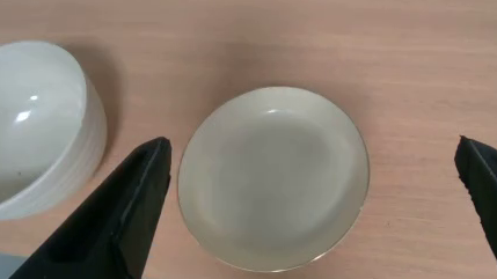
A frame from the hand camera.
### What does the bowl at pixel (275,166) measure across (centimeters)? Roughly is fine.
15 cm

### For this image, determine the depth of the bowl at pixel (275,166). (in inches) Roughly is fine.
13 in

